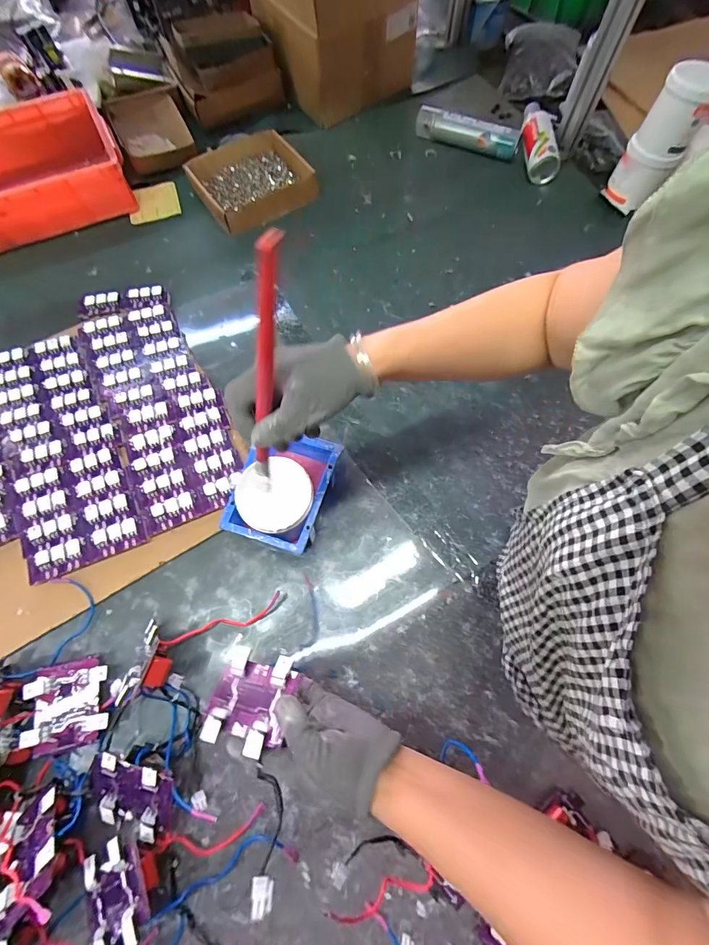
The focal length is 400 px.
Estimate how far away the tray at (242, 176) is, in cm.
83.0
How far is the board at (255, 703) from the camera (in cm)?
39.7
